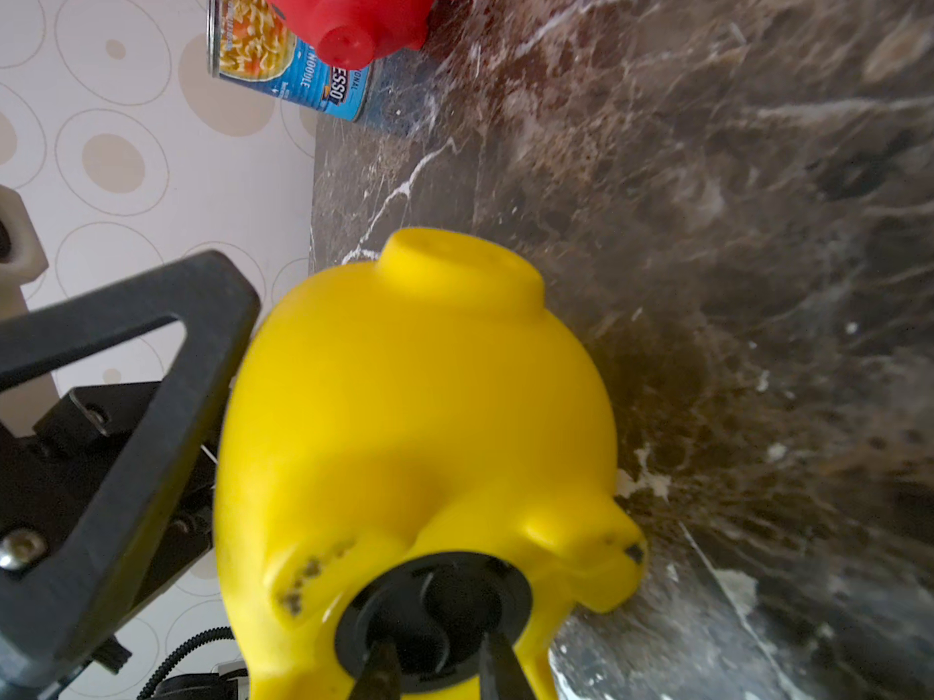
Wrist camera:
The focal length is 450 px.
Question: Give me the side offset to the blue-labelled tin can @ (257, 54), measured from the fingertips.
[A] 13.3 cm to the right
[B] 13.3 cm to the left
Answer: [B]

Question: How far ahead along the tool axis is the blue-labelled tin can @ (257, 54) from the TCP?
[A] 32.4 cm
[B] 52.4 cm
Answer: [A]

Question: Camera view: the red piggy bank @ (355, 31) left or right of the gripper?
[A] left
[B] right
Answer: [A]

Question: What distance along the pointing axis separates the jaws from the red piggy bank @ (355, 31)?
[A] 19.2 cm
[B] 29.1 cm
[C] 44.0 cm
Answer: [A]

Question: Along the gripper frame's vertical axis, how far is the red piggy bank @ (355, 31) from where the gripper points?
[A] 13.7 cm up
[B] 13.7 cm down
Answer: [A]

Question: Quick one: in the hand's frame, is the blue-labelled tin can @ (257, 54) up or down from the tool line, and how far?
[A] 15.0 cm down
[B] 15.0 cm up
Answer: [B]

